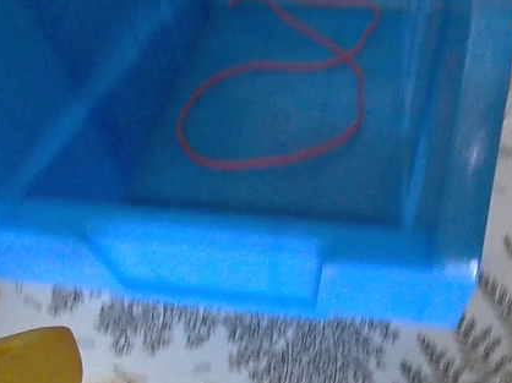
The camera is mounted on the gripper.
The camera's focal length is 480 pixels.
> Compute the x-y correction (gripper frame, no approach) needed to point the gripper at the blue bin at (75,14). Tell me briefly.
The gripper should go 3.4 inches left and 1.9 inches up.
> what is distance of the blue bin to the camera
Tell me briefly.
About 6.9 inches.
